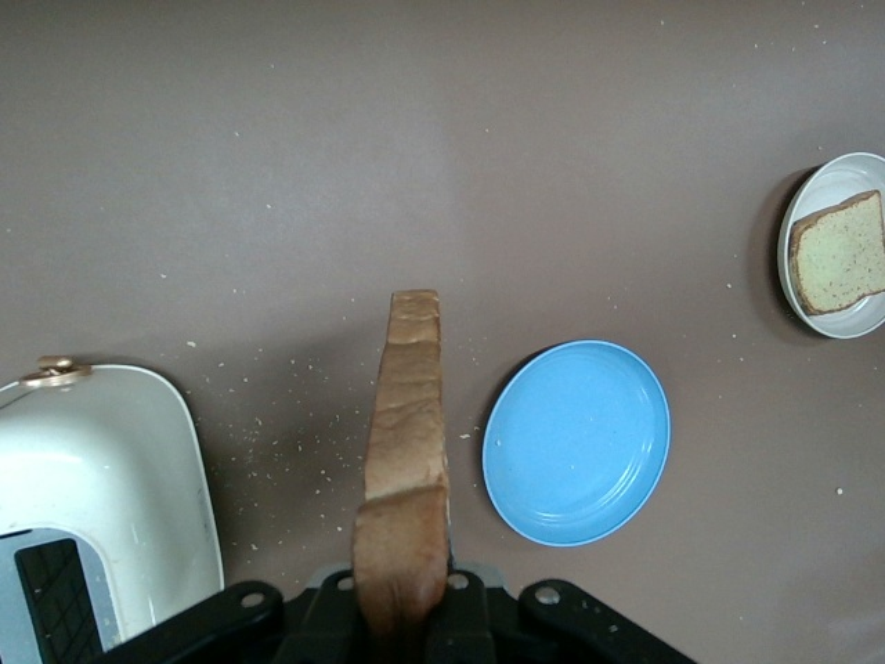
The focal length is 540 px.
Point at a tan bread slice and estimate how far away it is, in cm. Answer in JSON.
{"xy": [401, 533], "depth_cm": 11.2}
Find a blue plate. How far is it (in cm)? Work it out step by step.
Pixel: (575, 446)
Opposite edges: (526, 536), (626, 350)
Size in the image = sqrt((626 - 526)^2 + (536 - 350)^2) = 211 px
Real size: about 19.7 cm
Depth = focal length * real size / size in the image = 540 * 19.7 / 211 = 50.4 cm
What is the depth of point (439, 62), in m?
0.44
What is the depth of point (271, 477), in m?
0.44
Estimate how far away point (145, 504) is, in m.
0.28
